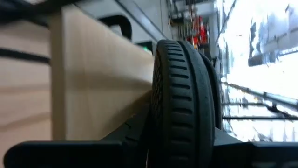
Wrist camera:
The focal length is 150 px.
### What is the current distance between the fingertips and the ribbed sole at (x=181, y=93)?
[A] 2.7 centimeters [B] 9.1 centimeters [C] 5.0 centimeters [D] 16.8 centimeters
C

